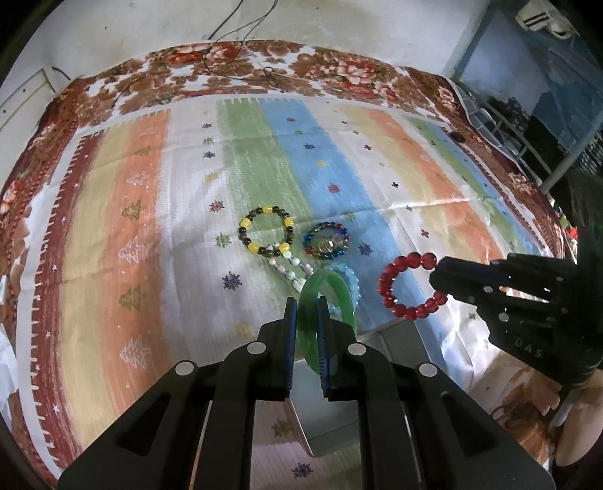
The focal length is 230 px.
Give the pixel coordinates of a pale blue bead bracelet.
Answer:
(348, 281)

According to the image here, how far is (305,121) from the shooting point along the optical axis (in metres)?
0.474

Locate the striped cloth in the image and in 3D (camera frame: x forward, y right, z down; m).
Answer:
(150, 210), at (0.277, -0.224, -0.055)

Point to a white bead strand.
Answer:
(290, 270)

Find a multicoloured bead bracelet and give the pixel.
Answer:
(326, 240)

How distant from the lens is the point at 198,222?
288 millimetres

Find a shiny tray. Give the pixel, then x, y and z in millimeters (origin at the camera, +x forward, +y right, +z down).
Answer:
[323, 421], at (196, 19, 184)

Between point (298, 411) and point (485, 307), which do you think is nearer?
point (485, 307)

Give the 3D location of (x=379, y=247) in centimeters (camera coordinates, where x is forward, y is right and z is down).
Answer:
(33.5, 11.0, -0.3)

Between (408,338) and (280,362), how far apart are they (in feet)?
0.612

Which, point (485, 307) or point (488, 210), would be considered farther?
point (488, 210)

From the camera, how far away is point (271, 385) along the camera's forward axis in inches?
2.60

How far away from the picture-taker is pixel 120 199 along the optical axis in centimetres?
27.2

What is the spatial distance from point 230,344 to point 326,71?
898 mm

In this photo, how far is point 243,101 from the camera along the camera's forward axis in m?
0.475

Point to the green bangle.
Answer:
[308,314]

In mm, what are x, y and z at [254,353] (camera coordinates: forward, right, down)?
(75, -18, 37)

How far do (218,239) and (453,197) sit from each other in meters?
0.517

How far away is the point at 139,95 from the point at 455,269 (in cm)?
79.7

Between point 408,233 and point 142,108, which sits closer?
point 408,233

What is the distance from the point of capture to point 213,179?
0.329m

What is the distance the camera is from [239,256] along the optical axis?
278mm

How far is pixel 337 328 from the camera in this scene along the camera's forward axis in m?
0.094
